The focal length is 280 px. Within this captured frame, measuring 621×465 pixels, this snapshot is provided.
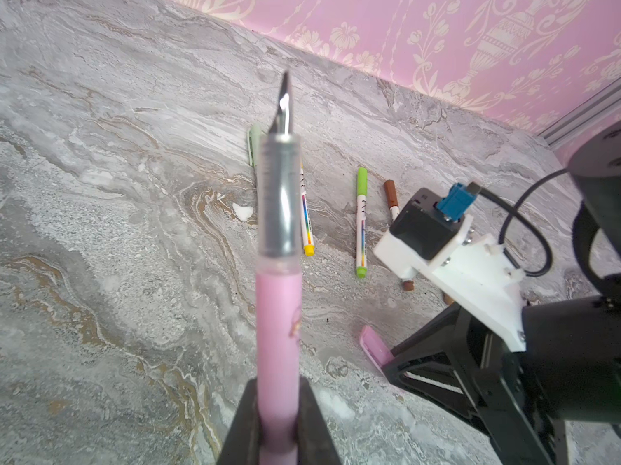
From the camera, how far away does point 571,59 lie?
59.9 centimetres

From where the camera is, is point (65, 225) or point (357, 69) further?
point (357, 69)

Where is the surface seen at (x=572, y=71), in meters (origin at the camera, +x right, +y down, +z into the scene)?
(0.517, -0.301, 0.621)

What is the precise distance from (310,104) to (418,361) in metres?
0.332

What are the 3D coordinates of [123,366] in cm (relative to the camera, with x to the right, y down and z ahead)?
(-12.8, 8.5, 17.5)

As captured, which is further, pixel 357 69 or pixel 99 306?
pixel 357 69

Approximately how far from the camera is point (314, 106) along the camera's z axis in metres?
0.405

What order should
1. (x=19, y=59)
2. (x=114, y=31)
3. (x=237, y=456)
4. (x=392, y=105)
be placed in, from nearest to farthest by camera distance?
(x=237, y=456) → (x=19, y=59) → (x=114, y=31) → (x=392, y=105)

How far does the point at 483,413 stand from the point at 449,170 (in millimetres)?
384

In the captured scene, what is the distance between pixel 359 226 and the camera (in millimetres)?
321

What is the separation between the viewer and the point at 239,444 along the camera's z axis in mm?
65

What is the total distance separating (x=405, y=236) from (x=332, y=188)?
17.6cm

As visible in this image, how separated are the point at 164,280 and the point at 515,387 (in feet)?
0.759

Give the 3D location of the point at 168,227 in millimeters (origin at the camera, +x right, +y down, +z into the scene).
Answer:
(-125, -4, 231)

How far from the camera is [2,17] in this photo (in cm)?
24.9

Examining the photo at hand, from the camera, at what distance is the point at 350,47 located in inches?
20.04

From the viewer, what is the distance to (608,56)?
1.990 feet

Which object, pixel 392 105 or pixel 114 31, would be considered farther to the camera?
pixel 392 105

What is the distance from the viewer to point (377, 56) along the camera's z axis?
53.0 cm

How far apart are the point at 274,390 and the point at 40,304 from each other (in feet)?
0.660

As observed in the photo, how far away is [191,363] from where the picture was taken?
0.638 ft

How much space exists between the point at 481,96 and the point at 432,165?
11.93 inches

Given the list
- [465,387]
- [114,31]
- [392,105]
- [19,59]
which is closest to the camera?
[465,387]
